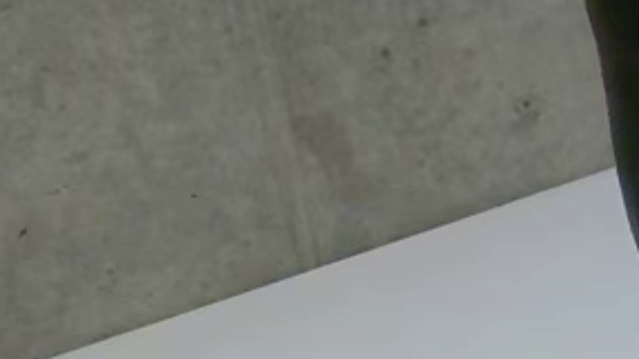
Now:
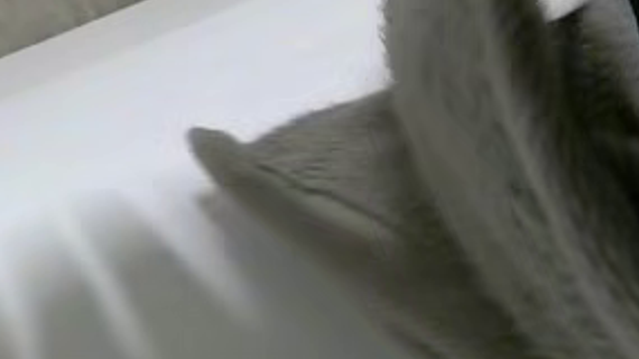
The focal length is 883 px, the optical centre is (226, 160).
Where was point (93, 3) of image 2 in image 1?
[315, 254]
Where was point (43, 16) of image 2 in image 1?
[271, 263]
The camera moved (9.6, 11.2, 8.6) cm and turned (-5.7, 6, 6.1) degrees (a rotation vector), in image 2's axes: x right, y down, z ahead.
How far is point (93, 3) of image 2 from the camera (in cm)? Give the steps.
Match in image 1: (315, 254)
Lens distortion: small
Corrected for the turn = (315, 254) rotated by (5.7, -6, -6.1) degrees = (227, 161)
Shift in y = 161 - 3 = 158 px
Pixels from centre = 161 - 160 = 1 px
Depth = (focal length × move down - pixels from centre × move ahead) / shift = (883 × 11.2 - 1 × 8.6) / 158 = (9889.6 - 8.6) / 158 = 9881 / 158 = 62.5 cm
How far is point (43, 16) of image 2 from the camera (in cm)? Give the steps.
Match in image 1: (271, 263)
Lens distortion: small
Corrected for the turn = (271, 263) rotated by (5.7, -6, -6.1) degrees = (185, 174)
Shift in y = 174 - 16 = 158 px
Pixels from centre = 174 - 160 = 14 px
Depth = (focal length × move down - pixels from centre × move ahead) / shift = (883 × 11.2 - 14 × 8.6) / 158 = (9889.6 - 120.4) / 158 = 9769.2 / 158 = 61.8 cm
